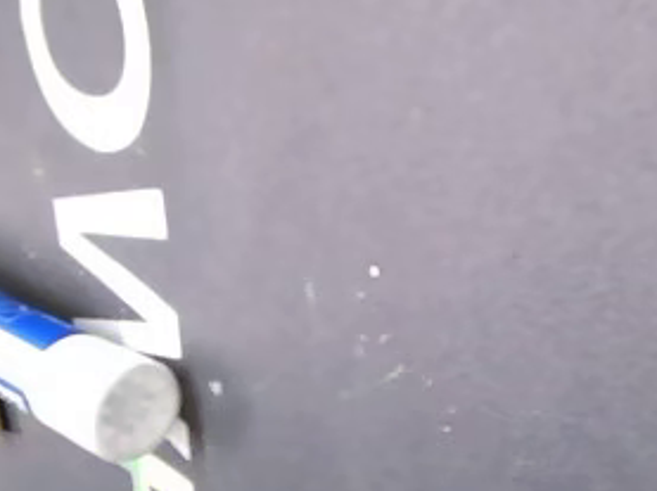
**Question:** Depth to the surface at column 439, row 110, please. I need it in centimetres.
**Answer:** 9.5cm

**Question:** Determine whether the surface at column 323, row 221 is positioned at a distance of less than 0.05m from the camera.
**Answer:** no

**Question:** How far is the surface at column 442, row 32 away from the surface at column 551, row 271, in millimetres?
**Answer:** 28mm

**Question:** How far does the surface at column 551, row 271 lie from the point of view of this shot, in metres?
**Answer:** 0.087m

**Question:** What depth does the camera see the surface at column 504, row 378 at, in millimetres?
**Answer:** 95mm

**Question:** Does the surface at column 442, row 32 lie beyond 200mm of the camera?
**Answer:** no

